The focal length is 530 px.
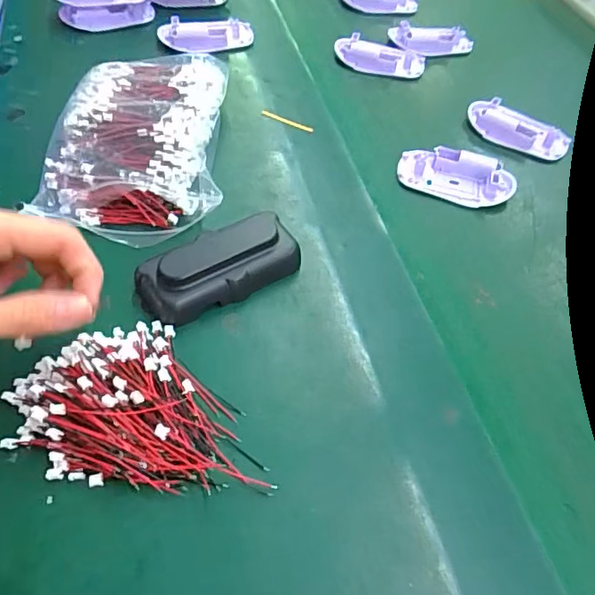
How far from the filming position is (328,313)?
1.135 ft

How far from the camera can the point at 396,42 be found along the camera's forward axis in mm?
581

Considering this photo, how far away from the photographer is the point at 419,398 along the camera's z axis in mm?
311

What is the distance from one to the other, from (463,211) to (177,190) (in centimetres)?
22.7

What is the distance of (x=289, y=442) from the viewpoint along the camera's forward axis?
0.292m

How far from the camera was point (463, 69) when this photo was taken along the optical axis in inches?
30.01

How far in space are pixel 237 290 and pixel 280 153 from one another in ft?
0.516

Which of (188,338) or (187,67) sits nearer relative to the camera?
(188,338)

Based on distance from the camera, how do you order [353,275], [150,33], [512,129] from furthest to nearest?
1. [150,33]
2. [512,129]
3. [353,275]

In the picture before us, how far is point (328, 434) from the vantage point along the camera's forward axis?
0.296 metres

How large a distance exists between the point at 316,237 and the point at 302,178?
0.211 feet

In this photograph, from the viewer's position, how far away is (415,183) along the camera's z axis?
0.440 m

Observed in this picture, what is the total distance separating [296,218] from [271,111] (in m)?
0.139

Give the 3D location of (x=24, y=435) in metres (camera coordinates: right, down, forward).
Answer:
(-0.147, 0.074, 0.283)

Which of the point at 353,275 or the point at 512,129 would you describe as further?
the point at 512,129

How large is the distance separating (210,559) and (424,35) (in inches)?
21.88

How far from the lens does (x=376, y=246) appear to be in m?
0.389

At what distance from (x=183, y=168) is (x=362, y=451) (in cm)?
24.3

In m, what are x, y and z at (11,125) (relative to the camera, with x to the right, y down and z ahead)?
(-0.248, -0.149, 0.455)

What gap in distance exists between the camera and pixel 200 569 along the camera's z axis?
25.1 cm

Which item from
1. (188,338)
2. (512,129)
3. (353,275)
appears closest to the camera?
(188,338)

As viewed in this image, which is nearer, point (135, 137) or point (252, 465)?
point (252, 465)

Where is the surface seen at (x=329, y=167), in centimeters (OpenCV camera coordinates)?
(2.7, -10.8, 43.7)
